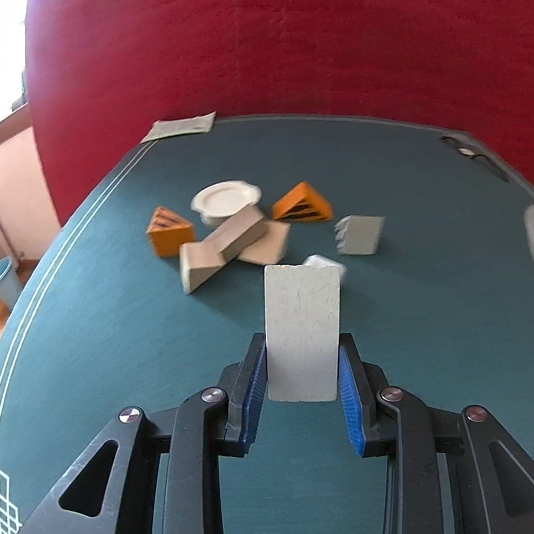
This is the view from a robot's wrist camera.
**i need to know: does the pale rectangular block near (302, 331) go farther from the camera or closer to the camera when it's moved to the grey block near (361, 234)?**
farther

**Along the camera's axes, how far is it from the small white dish near (226, 197) to the grey block near (361, 234) in each of left/right, up/down and forward/back? (in cm) No need to be exact.**
right 13, then down 4, then back 4

**Thinking about the red quilted cover near (304, 37), would the pale rectangular block near (302, 331) need to go farther away from the camera or closer to the camera to end up in the same spot?**
farther

**Which way in the image, up or down, should the robot move the pale rectangular block near (302, 331) to put it at the red quilted cover near (304, 37)?**
up

**Is the pale rectangular block near (302, 331) less than 1.5 cm wide from edge to edge?**
no

